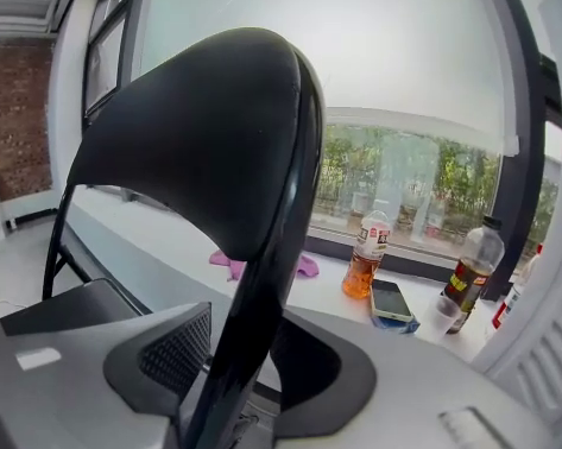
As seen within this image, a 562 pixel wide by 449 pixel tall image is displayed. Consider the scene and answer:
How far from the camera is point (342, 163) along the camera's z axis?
1.776 ft

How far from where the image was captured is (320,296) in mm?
385

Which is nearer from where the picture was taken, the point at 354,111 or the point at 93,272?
the point at 354,111

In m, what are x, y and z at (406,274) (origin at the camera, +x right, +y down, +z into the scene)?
(0.360, 0.141, 0.470)

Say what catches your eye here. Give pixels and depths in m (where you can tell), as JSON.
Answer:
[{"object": "phone", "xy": [390, 302], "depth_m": 0.348}, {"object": "purple cloth", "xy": [308, 266], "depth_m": 0.467}, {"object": "tube", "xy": [252, 324]}, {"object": "backrest", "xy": [210, 145]}]

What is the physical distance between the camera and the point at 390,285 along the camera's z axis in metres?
0.409

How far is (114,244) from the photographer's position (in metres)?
0.496

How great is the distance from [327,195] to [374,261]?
0.292 meters

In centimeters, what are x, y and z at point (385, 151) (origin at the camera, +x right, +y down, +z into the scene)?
(31.3, -20.8, 48.7)

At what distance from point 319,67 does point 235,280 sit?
631 millimetres

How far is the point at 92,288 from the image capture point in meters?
0.231

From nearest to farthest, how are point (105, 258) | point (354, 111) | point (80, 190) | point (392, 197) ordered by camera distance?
1. point (354, 111)
2. point (392, 197)
3. point (105, 258)
4. point (80, 190)

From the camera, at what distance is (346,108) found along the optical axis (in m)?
0.450

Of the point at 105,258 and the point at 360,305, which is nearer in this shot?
the point at 360,305

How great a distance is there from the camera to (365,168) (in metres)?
0.522

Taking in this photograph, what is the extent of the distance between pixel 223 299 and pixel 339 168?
49.2 centimetres

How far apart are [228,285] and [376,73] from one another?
0.670 metres

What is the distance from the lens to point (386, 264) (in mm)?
482
